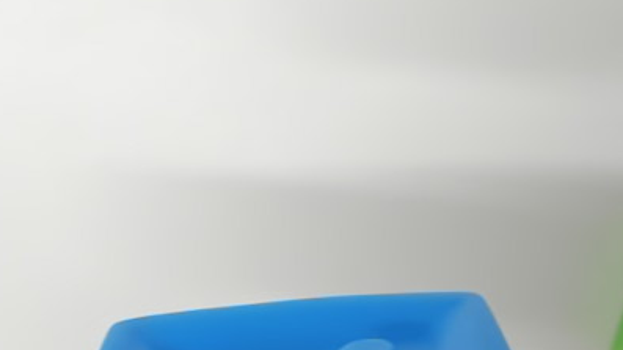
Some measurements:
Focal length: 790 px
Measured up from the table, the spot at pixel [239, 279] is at 0 millimeters.
